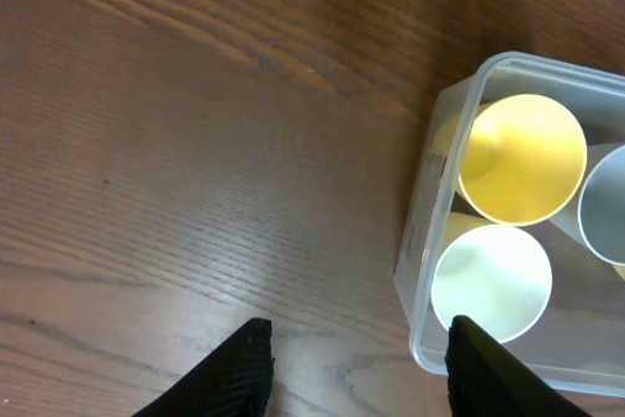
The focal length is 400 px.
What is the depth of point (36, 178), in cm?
28.0
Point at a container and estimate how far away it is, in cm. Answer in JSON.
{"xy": [600, 348], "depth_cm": 36.2}
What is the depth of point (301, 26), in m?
0.283
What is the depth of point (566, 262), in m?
0.341
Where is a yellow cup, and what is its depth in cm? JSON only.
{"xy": [524, 165], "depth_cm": 27.5}
